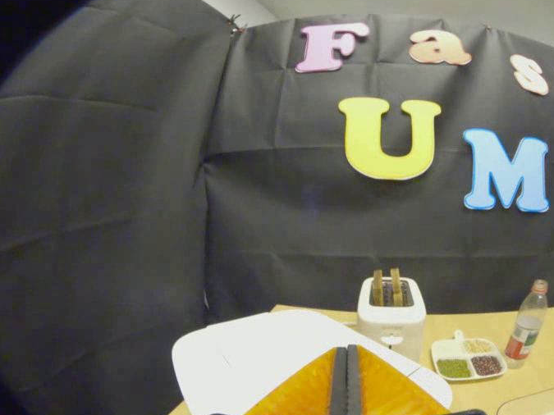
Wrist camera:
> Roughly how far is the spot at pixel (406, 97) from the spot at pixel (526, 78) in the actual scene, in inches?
21.3 in
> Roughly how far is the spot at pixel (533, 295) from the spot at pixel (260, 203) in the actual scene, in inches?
33.4 in
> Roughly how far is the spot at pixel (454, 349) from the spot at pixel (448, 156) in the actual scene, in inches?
25.4 in
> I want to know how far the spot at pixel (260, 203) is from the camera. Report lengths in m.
0.926 m
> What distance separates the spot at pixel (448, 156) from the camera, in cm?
68.2 cm
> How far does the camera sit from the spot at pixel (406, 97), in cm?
74.0 cm
